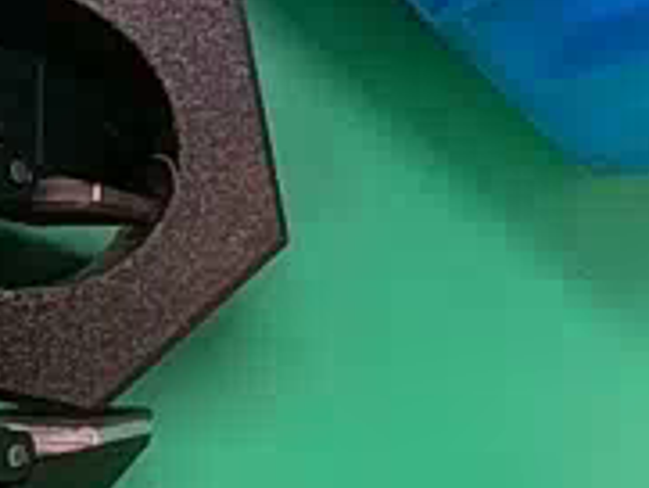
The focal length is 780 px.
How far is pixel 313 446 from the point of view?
203 mm

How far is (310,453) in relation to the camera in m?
0.202

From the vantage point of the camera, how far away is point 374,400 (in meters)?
0.210

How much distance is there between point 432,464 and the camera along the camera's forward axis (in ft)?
0.706

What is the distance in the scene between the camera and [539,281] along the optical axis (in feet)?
0.760

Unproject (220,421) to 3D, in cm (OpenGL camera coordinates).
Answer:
(-2.5, -4.4, -19.4)

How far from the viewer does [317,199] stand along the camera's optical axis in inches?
8.20

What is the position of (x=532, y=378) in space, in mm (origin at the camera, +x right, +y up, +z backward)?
(64, -41, -229)

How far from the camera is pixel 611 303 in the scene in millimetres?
241

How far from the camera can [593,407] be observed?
23.7 centimetres

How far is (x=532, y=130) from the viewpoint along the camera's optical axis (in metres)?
0.234

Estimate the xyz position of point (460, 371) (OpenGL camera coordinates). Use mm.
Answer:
(40, -37, -220)
